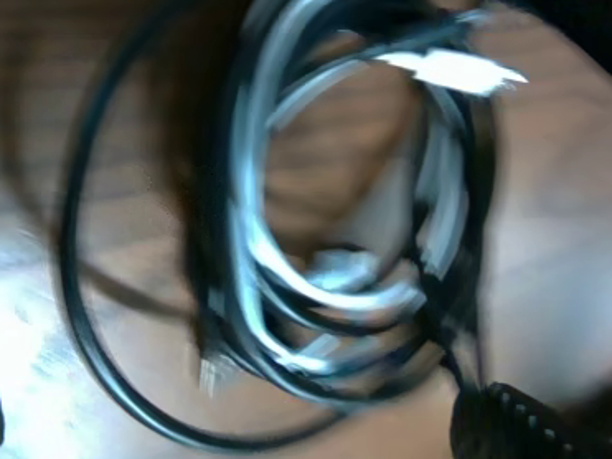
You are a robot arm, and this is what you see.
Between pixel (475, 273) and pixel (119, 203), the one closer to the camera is pixel (119, 203).
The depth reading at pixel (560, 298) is 307 mm.
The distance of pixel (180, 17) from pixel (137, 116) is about 24 mm.
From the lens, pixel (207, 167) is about 127 mm away.
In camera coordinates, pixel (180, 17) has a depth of 117 mm.
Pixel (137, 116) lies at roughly 118 mm from the camera.
